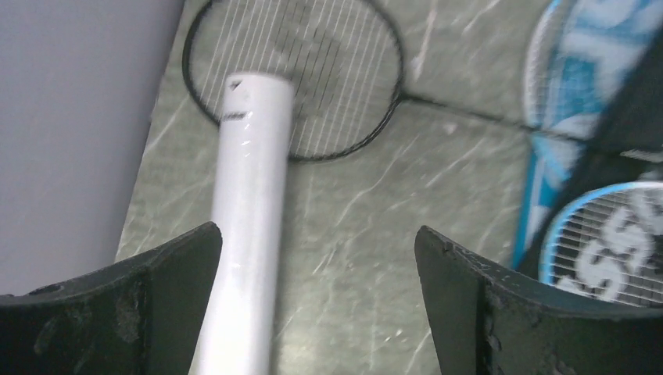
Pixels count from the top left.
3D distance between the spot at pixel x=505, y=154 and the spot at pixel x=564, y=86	90 mm
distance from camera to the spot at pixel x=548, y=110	345 mm
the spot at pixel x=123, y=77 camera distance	346 mm
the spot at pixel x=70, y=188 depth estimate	309 mm
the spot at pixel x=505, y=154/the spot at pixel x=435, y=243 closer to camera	the spot at pixel x=435, y=243
